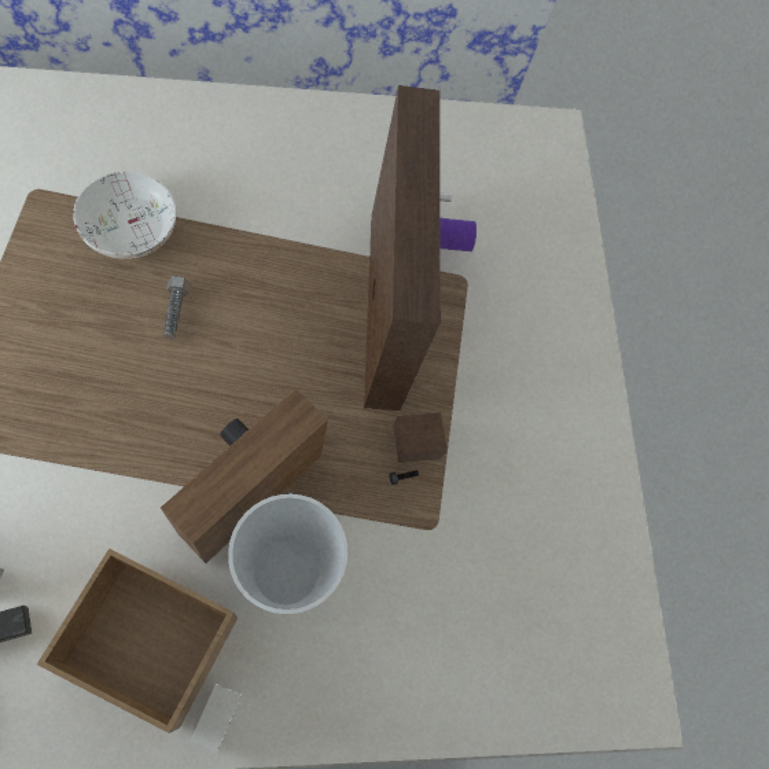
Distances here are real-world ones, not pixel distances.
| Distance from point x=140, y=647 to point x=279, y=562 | 0.128 m |
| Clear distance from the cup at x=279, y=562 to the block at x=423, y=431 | 0.107 m |
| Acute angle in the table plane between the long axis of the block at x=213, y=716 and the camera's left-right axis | 69° |
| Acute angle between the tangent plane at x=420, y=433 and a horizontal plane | 0° |
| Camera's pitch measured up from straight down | 23° |
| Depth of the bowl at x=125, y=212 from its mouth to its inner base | 0.021 m |
